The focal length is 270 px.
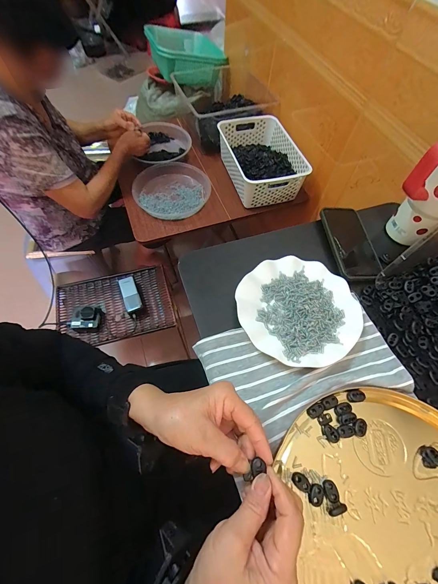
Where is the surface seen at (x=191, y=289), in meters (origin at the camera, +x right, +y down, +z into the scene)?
(-0.051, -0.005, 0.492)

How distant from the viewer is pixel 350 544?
0.289 meters

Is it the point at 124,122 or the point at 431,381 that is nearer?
the point at 431,381

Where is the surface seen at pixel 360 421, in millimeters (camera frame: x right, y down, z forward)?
(185, 169, 348)

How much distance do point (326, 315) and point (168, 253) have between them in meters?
1.023

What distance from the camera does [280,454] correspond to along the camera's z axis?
33.1cm

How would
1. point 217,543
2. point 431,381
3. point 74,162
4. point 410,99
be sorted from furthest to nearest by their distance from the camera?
point 74,162 > point 410,99 > point 431,381 > point 217,543

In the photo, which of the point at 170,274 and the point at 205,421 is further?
the point at 170,274

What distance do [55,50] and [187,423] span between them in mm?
1037

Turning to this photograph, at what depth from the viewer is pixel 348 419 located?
1.138 ft

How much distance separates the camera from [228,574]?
0.208 meters

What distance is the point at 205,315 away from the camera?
0.518m

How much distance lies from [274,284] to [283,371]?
0.142m

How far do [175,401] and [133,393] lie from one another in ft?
0.182

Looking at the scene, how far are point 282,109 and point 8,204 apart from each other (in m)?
0.949

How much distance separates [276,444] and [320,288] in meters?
0.241

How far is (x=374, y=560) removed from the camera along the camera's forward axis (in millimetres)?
282

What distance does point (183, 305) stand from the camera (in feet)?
4.022

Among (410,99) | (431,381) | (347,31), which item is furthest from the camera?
(347,31)

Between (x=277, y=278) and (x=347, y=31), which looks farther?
(x=347, y=31)

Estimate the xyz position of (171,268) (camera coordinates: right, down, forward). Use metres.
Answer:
(-0.244, -0.119, 1.358)

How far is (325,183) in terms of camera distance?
0.816 metres

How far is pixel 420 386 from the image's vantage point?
37.4cm
